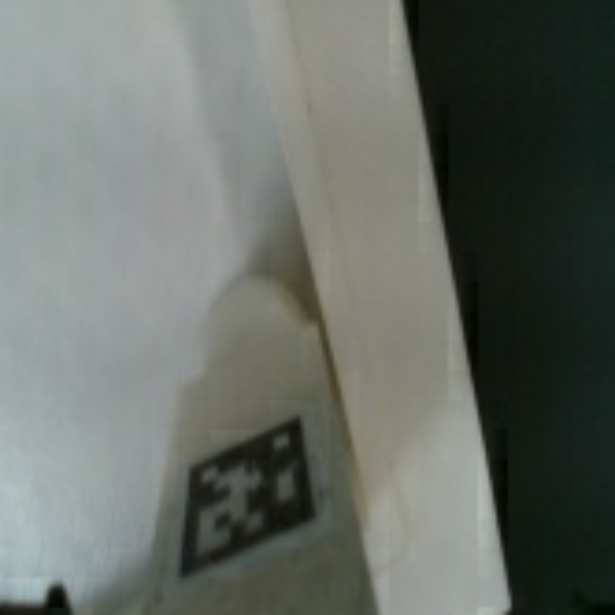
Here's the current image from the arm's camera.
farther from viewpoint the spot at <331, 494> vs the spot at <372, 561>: the spot at <372, 561>
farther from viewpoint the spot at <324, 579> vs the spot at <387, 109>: the spot at <387, 109>
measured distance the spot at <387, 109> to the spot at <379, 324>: 1.0 inches
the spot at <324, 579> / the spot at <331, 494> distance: 0.5 inches
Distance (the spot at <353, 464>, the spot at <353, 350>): 0.6 inches
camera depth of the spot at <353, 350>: 4.9 inches
